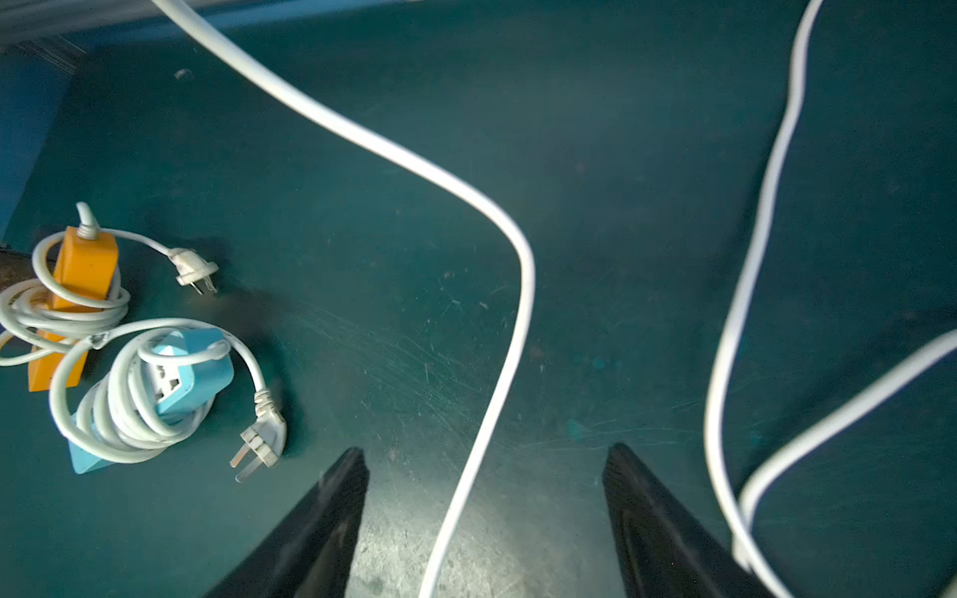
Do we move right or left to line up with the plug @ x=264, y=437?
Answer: left
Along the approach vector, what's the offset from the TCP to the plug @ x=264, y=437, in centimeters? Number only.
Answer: 13.1
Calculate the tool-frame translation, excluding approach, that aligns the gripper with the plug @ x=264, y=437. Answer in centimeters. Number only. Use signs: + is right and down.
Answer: [-17.9, 14.3]
